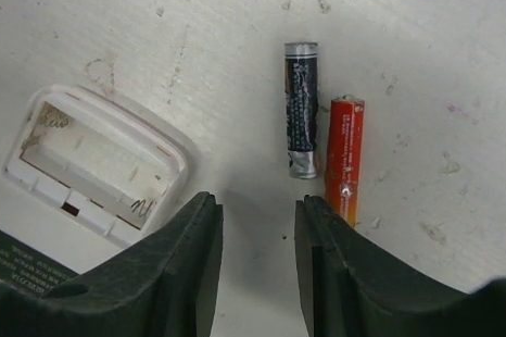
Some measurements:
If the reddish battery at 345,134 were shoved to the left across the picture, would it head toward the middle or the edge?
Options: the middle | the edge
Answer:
the middle
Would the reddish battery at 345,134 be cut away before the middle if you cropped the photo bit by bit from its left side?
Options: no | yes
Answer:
no
